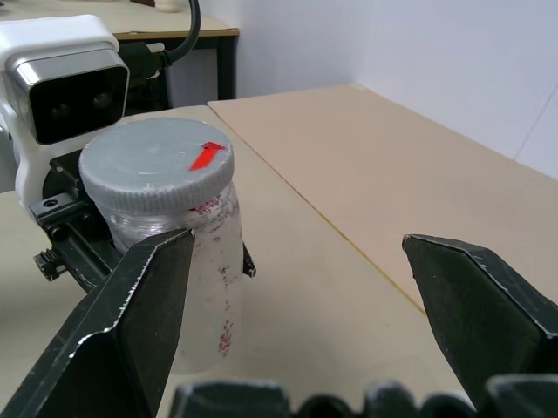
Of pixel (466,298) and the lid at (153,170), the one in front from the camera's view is pixel (466,298).
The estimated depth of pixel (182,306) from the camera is 9.2 cm.
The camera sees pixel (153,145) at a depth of 13.4 cm.
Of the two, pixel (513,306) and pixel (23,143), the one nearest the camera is pixel (513,306).
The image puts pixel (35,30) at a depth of 12.3 cm.
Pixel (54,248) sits 14.1 cm from the camera.
